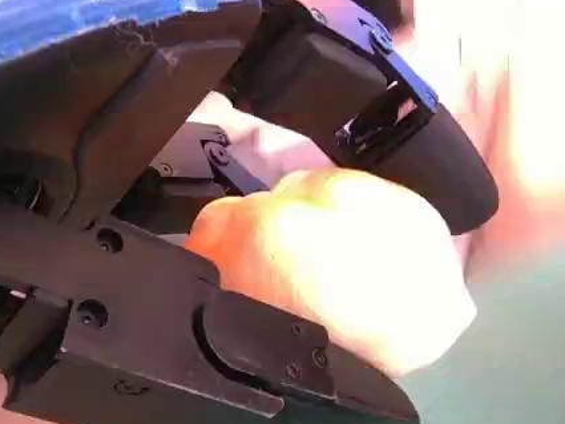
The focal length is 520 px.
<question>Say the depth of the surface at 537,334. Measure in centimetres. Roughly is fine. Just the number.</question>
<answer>35</answer>
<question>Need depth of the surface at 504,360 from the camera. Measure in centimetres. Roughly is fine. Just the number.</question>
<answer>34</answer>
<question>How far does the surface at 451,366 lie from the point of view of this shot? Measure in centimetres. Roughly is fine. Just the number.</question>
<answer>36</answer>
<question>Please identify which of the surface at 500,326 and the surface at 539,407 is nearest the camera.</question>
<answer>surface at 539,407</answer>
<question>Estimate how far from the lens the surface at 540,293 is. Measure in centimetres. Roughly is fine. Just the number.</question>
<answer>39</answer>
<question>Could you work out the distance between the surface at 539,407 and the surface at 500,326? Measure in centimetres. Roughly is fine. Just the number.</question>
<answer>9</answer>
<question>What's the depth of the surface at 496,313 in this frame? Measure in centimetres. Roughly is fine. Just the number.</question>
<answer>39</answer>
